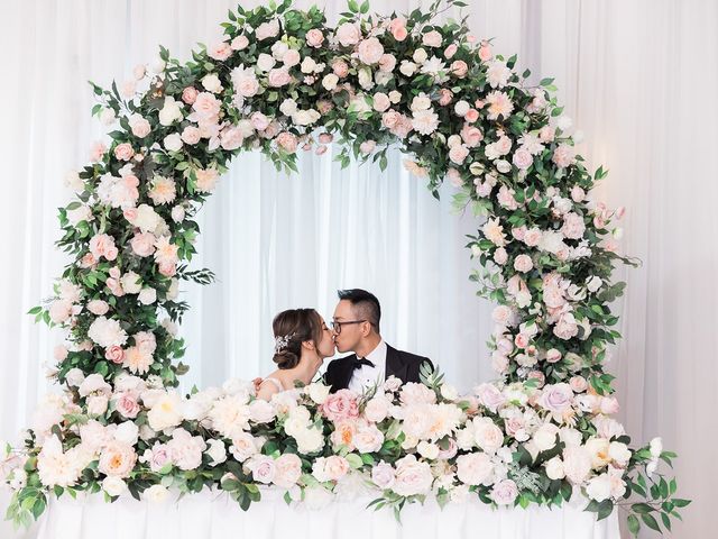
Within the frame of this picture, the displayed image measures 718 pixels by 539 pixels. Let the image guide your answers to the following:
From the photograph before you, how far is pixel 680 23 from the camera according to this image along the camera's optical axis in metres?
4.04

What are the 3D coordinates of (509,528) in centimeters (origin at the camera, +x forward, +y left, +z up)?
(247, -44, -75)

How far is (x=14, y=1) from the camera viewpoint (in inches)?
148

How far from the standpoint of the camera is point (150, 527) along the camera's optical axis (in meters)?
2.41

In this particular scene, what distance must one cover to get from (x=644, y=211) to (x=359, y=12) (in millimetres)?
1615

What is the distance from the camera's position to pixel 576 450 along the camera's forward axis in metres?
2.39

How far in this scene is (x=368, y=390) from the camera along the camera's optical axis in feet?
8.51

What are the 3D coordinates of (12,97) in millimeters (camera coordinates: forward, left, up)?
(3699, 1497, 745)

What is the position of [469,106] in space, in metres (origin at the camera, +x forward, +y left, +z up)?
(3.35, -0.43, 0.64)

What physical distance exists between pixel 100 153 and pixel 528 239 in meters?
1.67

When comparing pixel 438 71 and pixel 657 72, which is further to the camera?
pixel 657 72

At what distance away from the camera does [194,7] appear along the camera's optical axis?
3799 mm

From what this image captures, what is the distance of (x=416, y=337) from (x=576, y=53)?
150cm

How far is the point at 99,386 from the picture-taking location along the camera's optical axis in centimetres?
271

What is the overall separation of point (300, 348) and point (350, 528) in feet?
3.83

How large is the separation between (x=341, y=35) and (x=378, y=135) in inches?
16.2

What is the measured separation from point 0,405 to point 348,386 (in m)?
1.49

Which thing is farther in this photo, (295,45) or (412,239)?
(412,239)

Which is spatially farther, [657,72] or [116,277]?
[657,72]

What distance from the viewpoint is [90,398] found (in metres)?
2.55

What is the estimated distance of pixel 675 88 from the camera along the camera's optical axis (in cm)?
400
